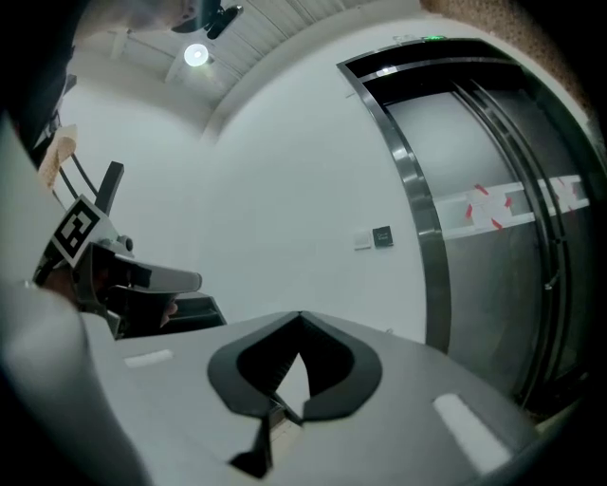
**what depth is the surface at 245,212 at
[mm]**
1320

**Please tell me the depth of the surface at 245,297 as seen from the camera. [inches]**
45.3

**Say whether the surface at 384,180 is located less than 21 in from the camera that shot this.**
No

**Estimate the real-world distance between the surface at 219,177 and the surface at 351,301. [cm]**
236.0

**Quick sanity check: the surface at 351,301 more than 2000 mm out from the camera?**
No

